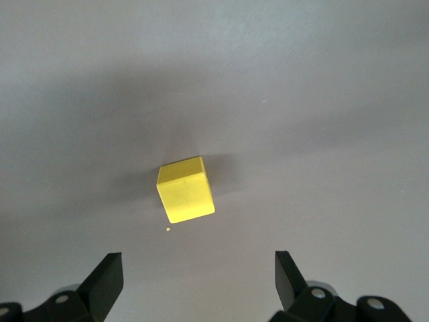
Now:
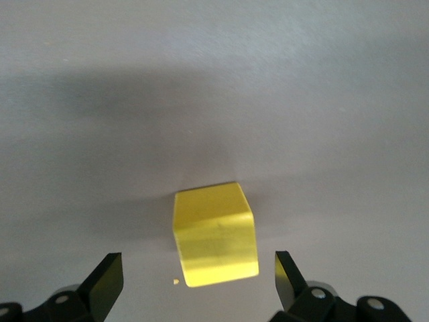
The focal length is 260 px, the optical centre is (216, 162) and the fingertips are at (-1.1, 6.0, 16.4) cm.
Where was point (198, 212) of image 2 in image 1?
[172, 176]
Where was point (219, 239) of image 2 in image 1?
[186, 190]
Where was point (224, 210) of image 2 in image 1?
[188, 172]
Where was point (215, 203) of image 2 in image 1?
[183, 170]
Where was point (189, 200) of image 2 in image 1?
[167, 170]
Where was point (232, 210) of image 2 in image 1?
[193, 172]
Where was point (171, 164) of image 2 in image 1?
[155, 147]
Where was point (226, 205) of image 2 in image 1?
[190, 170]
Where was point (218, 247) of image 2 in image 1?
[186, 195]
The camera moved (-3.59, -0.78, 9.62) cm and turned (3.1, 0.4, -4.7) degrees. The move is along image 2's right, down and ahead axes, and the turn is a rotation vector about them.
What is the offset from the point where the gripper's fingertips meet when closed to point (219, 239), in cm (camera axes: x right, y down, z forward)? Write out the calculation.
In image 1: (186, 190)
Lens distortion: small
Without the rotation = (186, 190) rotated by (-3.1, -0.4, 4.7) degrees = (181, 202)
Parallax in x = 181 - 219 = -38 px
Pixels from centre = 181 - 216 = -35 px
Depth = (focal length × move right - pixels from centre × move ahead) / parallax = (260 × (-3.59) - (-35) × 9.62) / (-38) = (-933.4 - (-336.7)) / (-38) = -596.7 / (-38) = 15.7 cm
Right of the camera = (x - centre x) × depth / focal length = (219 - 216) × 15.7 / 260 = 0.2 cm
Down from the camera = (y - centre y) × depth / focal length = (239 - 162) × 15.7 / 260 = 4.6 cm
Offset = (right, down, depth) - fingertips = (0.2, 4.6, 15.7) - (-1.1, 6.0, 16.4) = (1.3, -1.4, -0.7) cm
Between the fingers? maybe
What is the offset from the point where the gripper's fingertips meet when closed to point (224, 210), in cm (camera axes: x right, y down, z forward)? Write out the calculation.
In image 1: (188, 172)
Lens distortion: small
Without the rotation = (188, 172) rotated by (-3.1, -0.4, 4.7) degrees = (185, 184)
Parallax in x = 185 - 224 = -39 px
Pixels from centre = 185 - 216 = -31 px
Depth = (focal length × move right - pixels from centre × move ahead) / parallax = (260 × (-3.59) - (-31) × 9.62) / (-39) = (-933.4 - (-298.22)) / (-39) = -635.18 / (-39) = 16.3 cm
Right of the camera = (x - centre x) × depth / focal length = (224 - 216) × 16.3 / 260 = 0.5 cm
Down from the camera = (y - centre y) × depth / focal length = (210 - 162) × 16.3 / 260 = 3.0 cm
Offset = (right, down, depth) - fingertips = (0.5, 3.0, 16.3) - (-1.1, 6.0, 16.4) = (1.6, -3.0, -0.1) cm
Between the fingers? no
